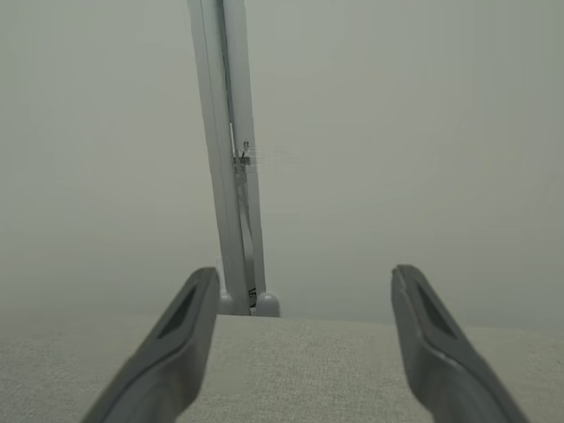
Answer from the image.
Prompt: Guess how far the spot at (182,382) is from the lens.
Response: 8.1 centimeters

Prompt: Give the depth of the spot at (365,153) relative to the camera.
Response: 62.2 centimeters

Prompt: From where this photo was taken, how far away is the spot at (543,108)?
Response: 54.8 centimeters

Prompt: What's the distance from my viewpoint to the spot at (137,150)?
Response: 68.8 centimeters

